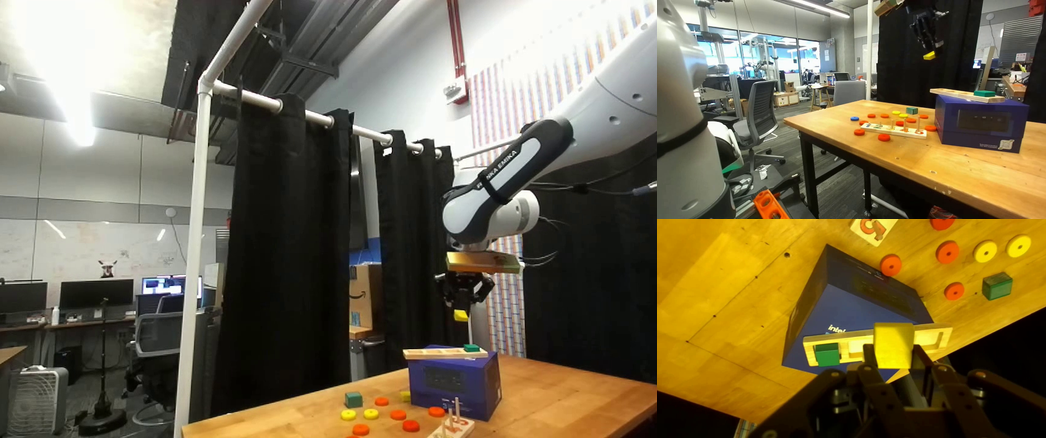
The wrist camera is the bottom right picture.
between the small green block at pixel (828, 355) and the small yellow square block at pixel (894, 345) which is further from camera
the small green block
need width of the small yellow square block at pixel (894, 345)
about 2.8 centimetres
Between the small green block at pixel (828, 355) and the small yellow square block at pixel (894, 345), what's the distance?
about 16.7 centimetres
